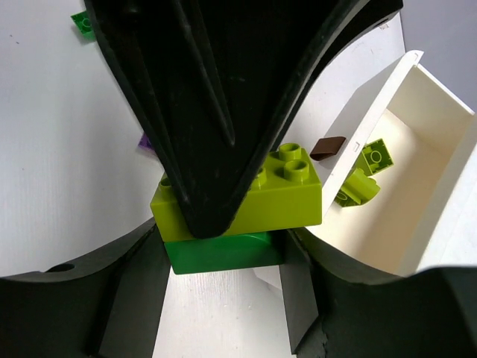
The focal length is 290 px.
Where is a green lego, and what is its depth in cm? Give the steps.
Location: (247, 250)
Edge pixels: (170, 259), (277, 247)
Span in the image = √((277 − 170)² + (259 − 247)²) = 108 px
Real span ≈ 4.6 cm
Depth = focal length × real span ÷ span in the image = 290 × 4.6 ÷ 108 = 12.4 cm
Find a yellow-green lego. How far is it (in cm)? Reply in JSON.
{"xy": [282, 199], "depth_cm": 10.5}
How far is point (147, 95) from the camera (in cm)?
8.4
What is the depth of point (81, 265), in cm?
7.7
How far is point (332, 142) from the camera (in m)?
0.275
